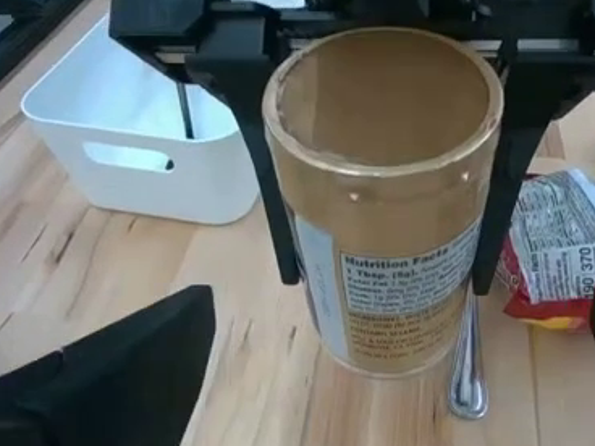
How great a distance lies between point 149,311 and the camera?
0.094 meters

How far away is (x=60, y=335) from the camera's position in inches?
12.69

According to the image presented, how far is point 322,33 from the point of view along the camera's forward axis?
0.176 m

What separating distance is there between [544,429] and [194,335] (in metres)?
0.238

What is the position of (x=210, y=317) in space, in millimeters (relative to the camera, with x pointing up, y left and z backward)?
(-19, 17, -109)

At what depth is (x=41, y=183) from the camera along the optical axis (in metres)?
0.408

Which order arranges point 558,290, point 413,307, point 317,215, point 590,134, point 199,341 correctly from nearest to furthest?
point 199,341
point 317,215
point 413,307
point 558,290
point 590,134

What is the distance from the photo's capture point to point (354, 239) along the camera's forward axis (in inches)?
5.05

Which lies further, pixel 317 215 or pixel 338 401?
pixel 338 401

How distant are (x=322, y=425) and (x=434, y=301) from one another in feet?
0.500

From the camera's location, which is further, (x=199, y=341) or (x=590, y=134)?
(x=590, y=134)

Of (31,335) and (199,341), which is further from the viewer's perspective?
(31,335)

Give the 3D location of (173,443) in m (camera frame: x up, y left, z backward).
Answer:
(-0.038, 0.021, -0.093)

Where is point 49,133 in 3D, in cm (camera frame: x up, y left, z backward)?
(5.4, 14.7, -33.2)

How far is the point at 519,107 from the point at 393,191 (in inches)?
2.72

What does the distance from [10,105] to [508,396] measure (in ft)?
1.484

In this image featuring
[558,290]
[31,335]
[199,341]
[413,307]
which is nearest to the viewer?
[199,341]

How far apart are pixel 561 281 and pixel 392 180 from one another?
0.647 ft

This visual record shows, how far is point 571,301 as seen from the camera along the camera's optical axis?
0.256 meters

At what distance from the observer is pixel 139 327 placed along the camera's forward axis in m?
0.086

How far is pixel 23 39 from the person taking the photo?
524mm

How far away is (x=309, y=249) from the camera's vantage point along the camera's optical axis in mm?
146

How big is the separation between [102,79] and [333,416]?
0.958 ft
